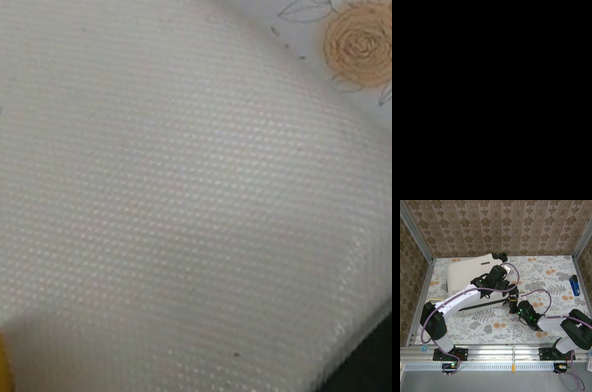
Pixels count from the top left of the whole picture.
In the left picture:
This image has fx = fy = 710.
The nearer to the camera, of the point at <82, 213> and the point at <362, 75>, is the point at <82, 213>.
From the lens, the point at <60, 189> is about 10.3 centimeters away.
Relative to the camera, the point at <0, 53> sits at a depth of 11.1 centimeters.
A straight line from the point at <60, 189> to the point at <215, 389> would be 3.5 centimeters long.
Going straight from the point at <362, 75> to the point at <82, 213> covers 24.3 centimeters.
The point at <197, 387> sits 9.4 centimeters from the camera.
